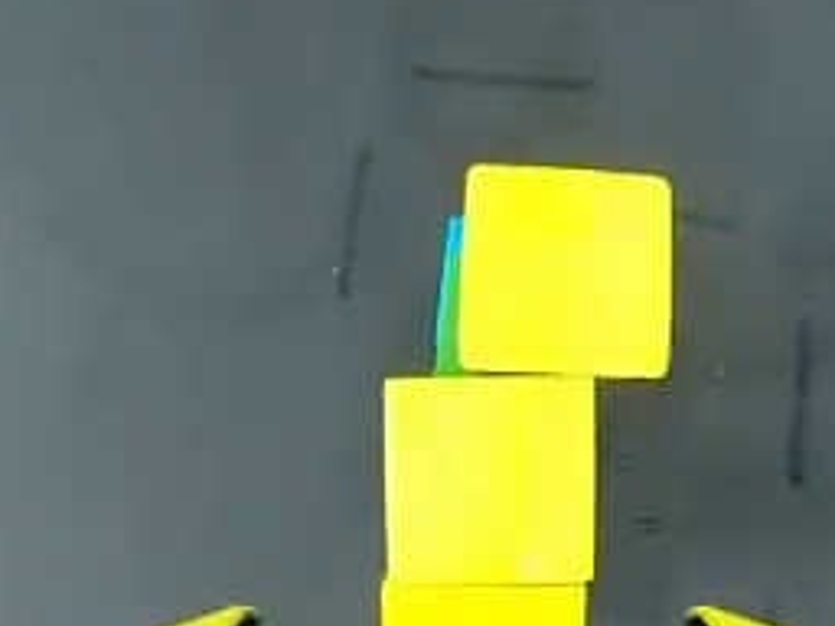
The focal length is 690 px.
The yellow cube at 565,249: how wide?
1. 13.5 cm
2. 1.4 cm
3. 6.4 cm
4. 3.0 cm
4
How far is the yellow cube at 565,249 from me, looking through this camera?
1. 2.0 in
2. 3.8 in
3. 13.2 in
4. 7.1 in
2
